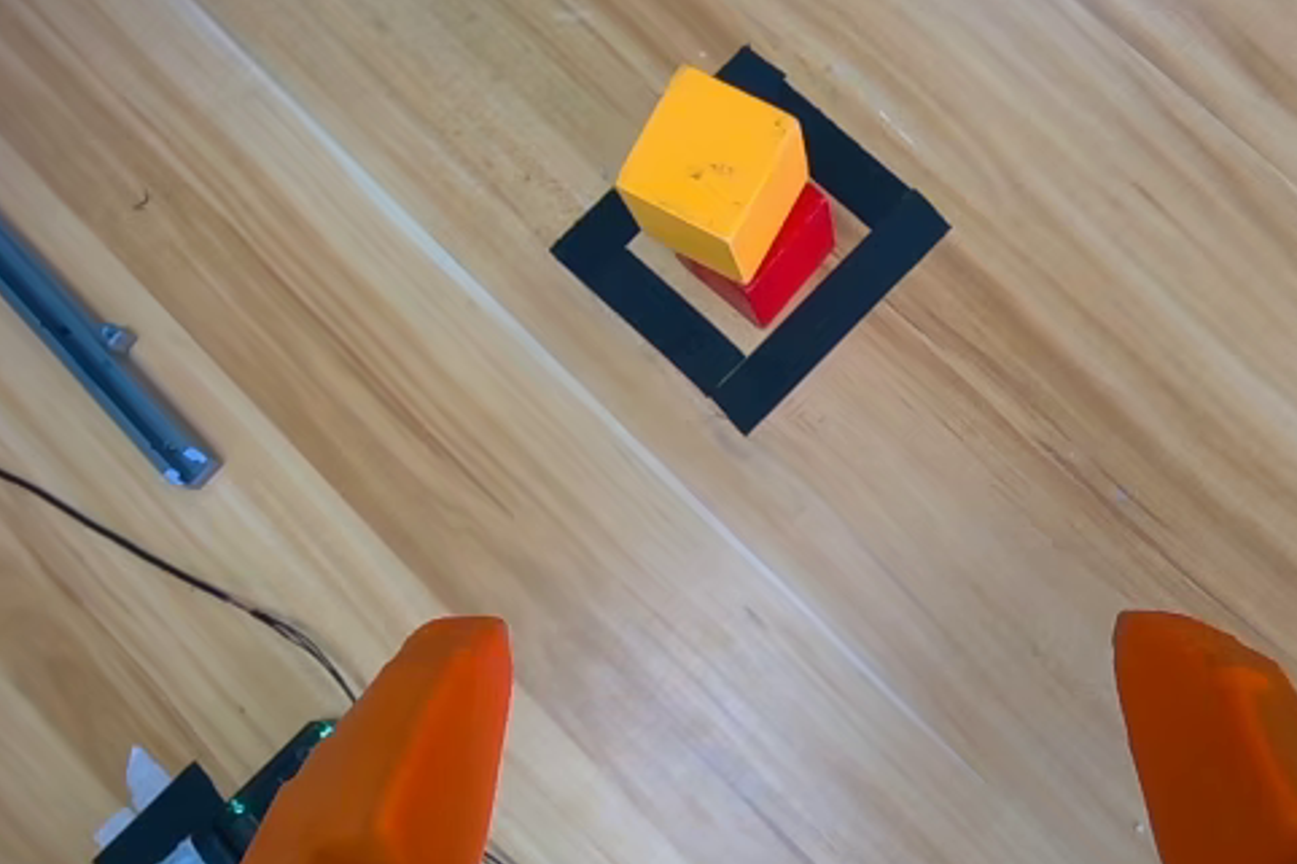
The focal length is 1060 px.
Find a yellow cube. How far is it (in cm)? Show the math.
Pixel: (714, 173)
Edges: (676, 251), (753, 97)
Span in the image = √((753 − 676)² + (251 − 97)²) = 172 px
Actual span ≈ 5.0 cm
Depth = focal length × actual span ÷ span in the image = 1060 × 5.0 ÷ 172 = 30.8 cm
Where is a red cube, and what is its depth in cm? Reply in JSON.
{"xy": [800, 248], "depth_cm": 34.5}
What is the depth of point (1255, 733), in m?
0.112
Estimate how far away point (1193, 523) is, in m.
0.350
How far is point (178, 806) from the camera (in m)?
0.386
